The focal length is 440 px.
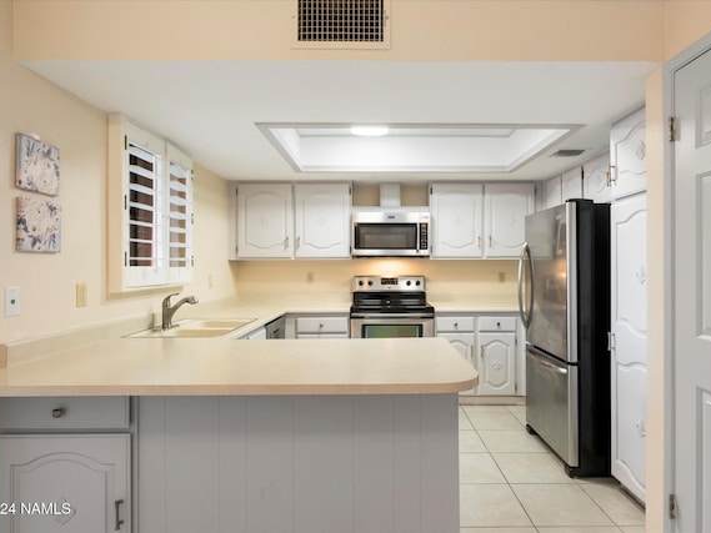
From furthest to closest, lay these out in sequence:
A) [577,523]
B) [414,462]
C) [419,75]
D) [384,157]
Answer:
[384,157] > [577,523] > [419,75] > [414,462]

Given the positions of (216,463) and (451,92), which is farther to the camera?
(451,92)

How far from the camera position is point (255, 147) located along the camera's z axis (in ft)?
9.48

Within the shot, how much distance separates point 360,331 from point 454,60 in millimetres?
2620

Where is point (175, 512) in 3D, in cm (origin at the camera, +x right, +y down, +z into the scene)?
(-62, 85, 155)

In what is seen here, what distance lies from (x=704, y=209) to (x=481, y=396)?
2.79m

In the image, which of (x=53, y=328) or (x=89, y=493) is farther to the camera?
(x=53, y=328)

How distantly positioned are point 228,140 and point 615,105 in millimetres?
2122

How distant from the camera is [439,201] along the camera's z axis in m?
4.10

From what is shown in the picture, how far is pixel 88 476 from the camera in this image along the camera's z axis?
5.03 feet

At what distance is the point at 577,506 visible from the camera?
90.7 inches

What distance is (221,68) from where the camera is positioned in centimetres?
176

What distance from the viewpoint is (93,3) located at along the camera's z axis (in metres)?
1.72

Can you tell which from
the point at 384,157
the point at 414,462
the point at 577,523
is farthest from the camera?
the point at 384,157

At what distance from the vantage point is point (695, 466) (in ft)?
5.12

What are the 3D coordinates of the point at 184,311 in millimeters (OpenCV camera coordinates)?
(-1197, 316, 3149)

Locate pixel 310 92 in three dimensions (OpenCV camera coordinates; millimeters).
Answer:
(-199, -774, 1984)

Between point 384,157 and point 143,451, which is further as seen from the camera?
point 384,157

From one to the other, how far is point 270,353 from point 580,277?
72.9 inches

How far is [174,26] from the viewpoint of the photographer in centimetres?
170

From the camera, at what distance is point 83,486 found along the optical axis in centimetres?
153

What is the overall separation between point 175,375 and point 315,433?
52 cm

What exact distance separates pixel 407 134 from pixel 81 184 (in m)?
2.40
